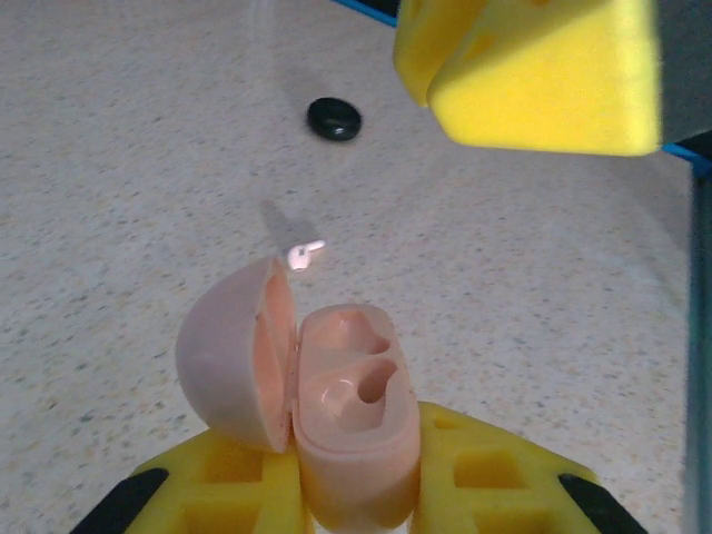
A string stretched from the lid at (x=228, y=362) to the pink charging case at (x=350, y=434) would measure 21 millimetres.
A string stretched from pixel (x=194, y=389) to pixel (x=628, y=48) would measure 80 millimetres.
A string stretched from pixel (x=372, y=340) to pixel (x=39, y=105) would measure 363 millimetres.
